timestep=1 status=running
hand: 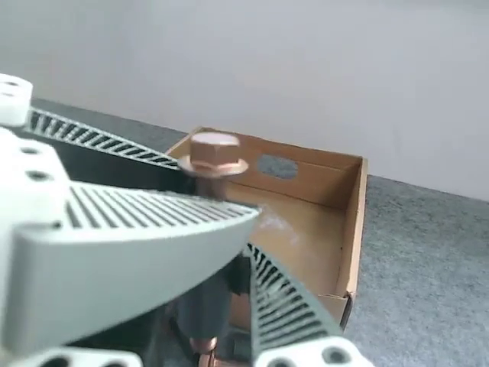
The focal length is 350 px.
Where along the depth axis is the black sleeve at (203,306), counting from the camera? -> 11.5 centimetres.
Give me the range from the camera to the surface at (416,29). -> 36.3 centimetres.
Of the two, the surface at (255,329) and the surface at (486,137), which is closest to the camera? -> The surface at (255,329).
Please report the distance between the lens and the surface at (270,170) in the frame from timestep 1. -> 45.3 centimetres.
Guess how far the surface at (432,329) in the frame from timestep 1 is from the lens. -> 25.9 centimetres.
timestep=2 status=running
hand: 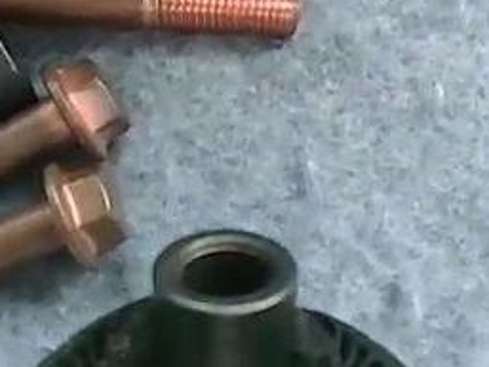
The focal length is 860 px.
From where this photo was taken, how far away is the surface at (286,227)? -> 16.3 centimetres.
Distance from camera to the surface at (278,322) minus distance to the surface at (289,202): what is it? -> -5.5 centimetres.
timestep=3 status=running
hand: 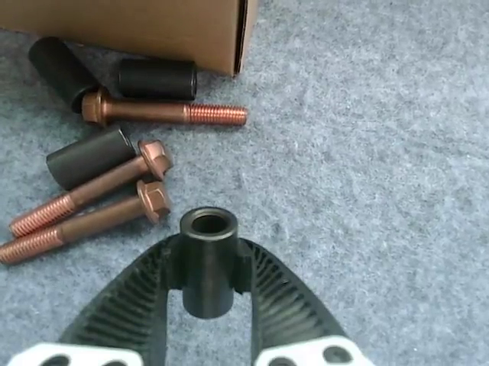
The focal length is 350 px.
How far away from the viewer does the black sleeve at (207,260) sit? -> 10.7 centimetres.
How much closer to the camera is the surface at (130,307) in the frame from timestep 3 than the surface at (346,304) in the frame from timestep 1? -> 11.5 centimetres.
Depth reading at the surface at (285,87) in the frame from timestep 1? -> 44.1 centimetres.
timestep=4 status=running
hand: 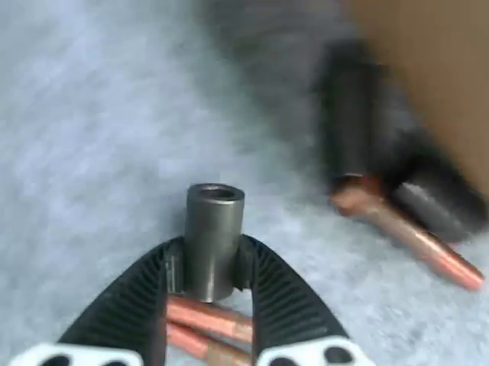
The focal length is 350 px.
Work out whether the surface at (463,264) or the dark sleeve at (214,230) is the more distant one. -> The surface at (463,264).
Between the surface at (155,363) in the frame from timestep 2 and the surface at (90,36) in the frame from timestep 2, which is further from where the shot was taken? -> The surface at (90,36) in the frame from timestep 2.
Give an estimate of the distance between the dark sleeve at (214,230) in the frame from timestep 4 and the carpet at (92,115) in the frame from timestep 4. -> 6.2 centimetres.
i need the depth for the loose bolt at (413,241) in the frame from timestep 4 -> 13.2 centimetres.
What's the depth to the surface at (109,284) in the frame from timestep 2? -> 16.2 centimetres.
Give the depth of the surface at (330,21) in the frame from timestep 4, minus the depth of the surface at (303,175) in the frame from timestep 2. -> -3.9 centimetres.
